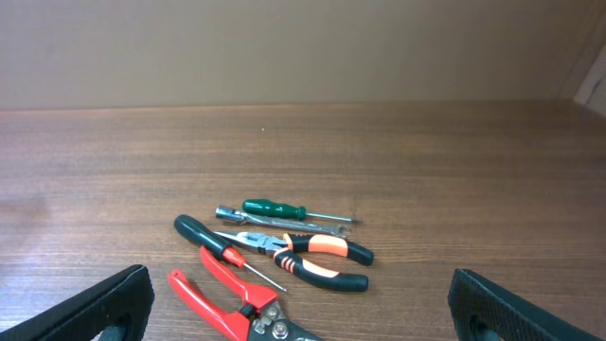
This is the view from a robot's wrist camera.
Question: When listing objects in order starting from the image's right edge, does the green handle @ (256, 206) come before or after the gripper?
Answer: after

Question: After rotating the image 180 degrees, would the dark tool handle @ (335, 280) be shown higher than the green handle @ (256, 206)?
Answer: yes

